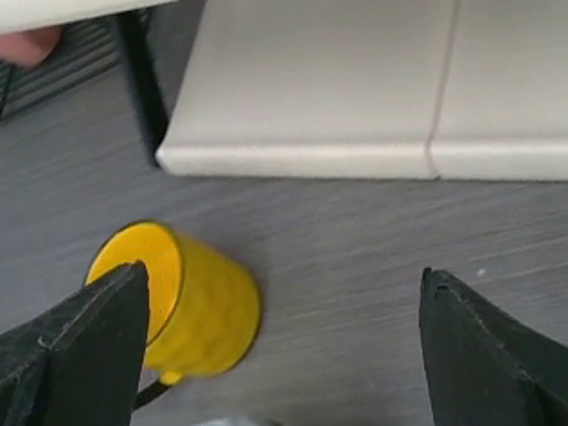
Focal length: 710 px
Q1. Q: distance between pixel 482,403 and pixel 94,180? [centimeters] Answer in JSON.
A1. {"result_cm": 55.8}

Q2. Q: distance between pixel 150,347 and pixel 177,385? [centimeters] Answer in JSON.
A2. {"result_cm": 9.7}

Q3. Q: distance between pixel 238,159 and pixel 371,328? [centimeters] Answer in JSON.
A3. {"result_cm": 15.8}

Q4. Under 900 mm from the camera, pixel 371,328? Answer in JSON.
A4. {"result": true}

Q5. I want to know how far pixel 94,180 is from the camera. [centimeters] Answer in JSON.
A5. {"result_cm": 62.0}

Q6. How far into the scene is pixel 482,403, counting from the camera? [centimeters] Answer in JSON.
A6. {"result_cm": 10.0}

